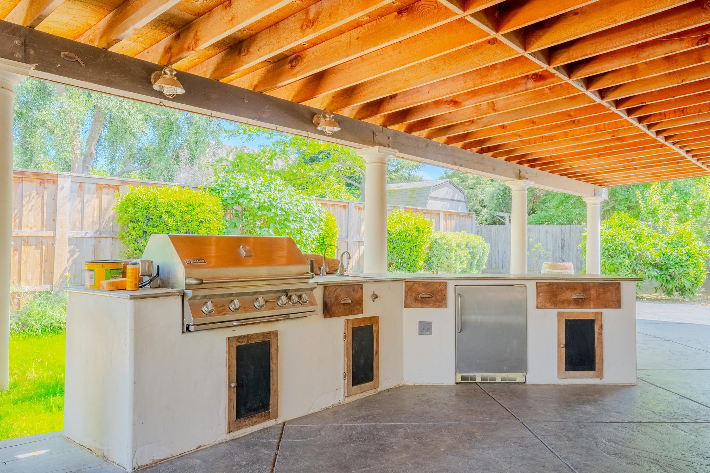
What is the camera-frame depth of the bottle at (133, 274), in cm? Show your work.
Opposite edges: (133, 262), (132, 290)
Physical size across the view ~ 15.9 cm
Apparent size = sqrt((133 - 132)**2 + (290 - 262)**2) = 28 px
Focal length ~ 530 px
Depth = focal length * physical size / apparent size = 530 * 15.9 / 28 = 301.0 cm
